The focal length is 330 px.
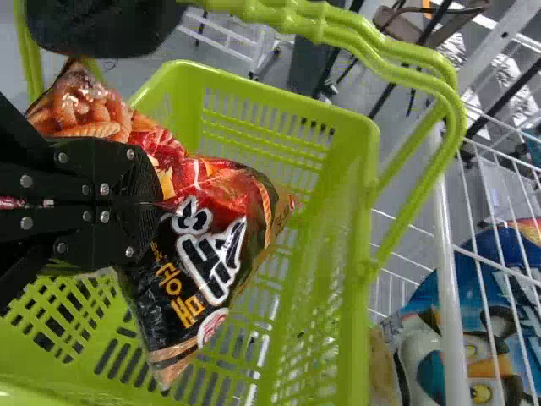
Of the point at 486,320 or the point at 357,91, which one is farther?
the point at 357,91

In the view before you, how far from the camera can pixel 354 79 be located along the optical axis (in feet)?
7.65

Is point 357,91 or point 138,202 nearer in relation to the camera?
point 138,202

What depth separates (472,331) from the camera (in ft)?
1.14

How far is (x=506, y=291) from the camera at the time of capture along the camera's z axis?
33.5cm

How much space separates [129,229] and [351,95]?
2.24 m

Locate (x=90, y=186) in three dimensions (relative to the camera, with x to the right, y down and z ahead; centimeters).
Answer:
(-6.7, -0.5, 12.1)

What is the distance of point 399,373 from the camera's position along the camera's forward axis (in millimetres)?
391

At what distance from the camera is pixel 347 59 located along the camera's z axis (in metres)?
2.38

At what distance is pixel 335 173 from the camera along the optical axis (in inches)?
16.76

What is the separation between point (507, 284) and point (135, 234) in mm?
351

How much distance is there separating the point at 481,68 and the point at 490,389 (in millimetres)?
306

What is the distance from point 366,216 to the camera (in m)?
0.27

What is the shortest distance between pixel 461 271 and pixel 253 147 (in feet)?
0.99

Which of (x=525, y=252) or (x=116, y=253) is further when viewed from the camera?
(x=525, y=252)

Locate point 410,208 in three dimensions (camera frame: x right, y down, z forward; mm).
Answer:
(81, 4, 199)

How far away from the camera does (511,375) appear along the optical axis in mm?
305
